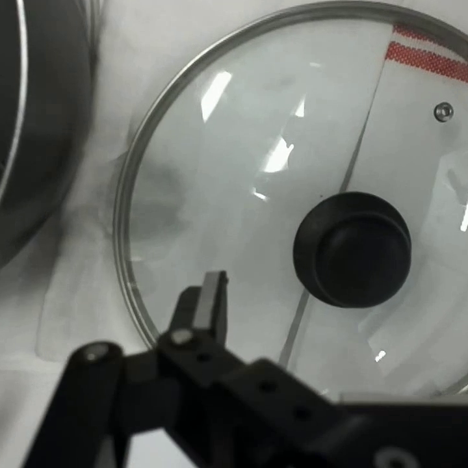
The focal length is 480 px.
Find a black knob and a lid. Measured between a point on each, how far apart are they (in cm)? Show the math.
Black knob: pixel (352, 242), depth ≈ 23.7 cm
Lid: pixel (338, 174), depth ≈ 27.2 cm
Offset in the image plane ≈ 3.9 cm
Depth offset = 27.2 - 23.7 = 3.5 cm
Total distance = sqrt(offset in the image plane^2 + depth offset^2) = sqrt(3.9^2 + 3.5^2) = 5.2 cm
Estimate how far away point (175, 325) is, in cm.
12.3
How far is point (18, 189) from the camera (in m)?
0.175
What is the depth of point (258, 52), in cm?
25.9
